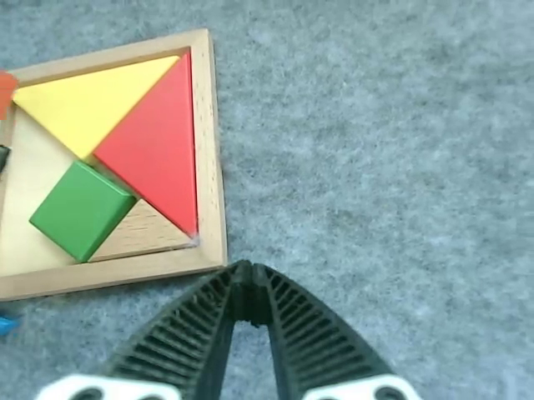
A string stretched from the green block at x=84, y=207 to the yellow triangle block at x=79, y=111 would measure 4.9 cm.
